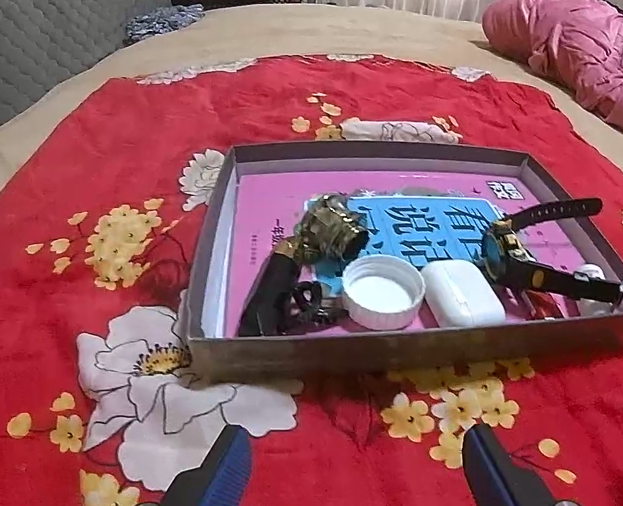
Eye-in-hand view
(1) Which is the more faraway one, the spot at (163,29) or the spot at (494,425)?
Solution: the spot at (163,29)
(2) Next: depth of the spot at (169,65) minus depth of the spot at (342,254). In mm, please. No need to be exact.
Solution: around 470mm
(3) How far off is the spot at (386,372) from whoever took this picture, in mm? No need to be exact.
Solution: around 221mm
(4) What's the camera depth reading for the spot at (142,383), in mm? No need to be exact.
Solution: around 189mm
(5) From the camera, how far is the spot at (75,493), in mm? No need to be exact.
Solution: around 151mm
